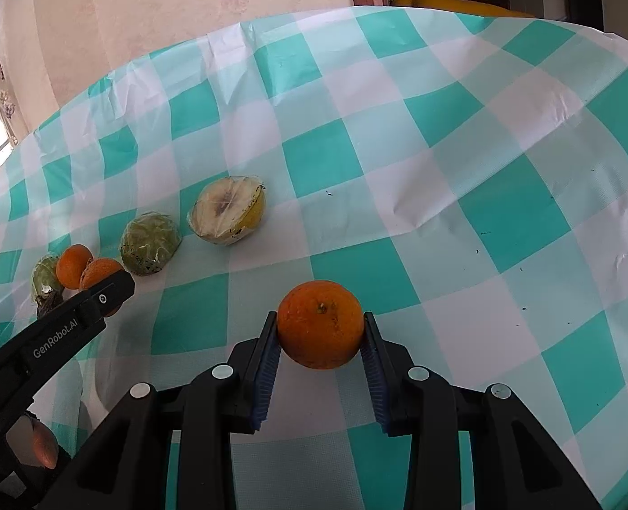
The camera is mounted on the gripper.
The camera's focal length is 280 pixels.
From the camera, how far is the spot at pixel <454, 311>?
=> 13.9 cm, roughly.
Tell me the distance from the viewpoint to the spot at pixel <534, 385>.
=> Looks like 9.8 cm.
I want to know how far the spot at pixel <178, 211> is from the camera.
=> 24.0 cm from the camera.
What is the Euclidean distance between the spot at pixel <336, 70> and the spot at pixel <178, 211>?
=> It's about 20.0 cm.
